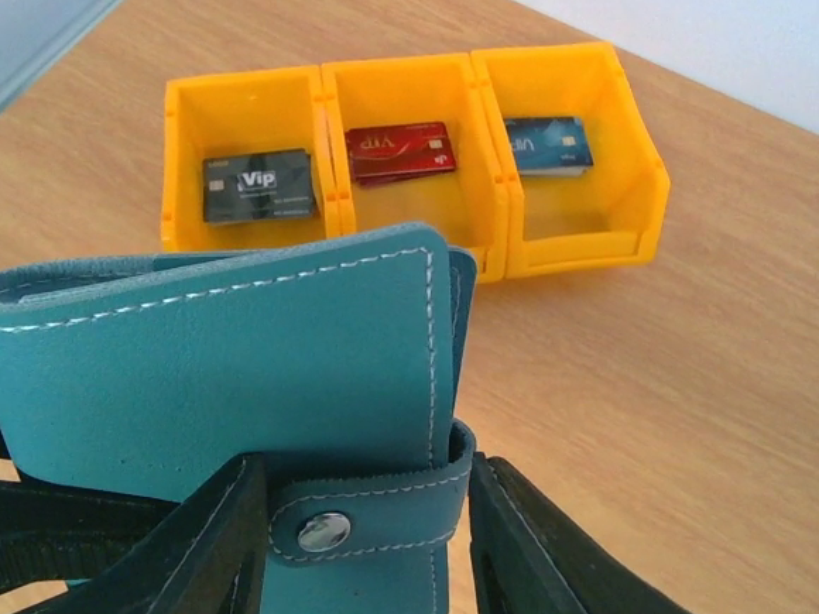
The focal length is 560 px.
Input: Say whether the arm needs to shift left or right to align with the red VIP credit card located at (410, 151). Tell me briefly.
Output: Easy: right.
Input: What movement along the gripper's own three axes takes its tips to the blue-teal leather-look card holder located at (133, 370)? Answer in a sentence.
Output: Travel 1.3 inches to the left, 1.1 inches up and 0.3 inches back.
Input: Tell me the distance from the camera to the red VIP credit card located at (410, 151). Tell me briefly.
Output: Roughly 18.9 inches.
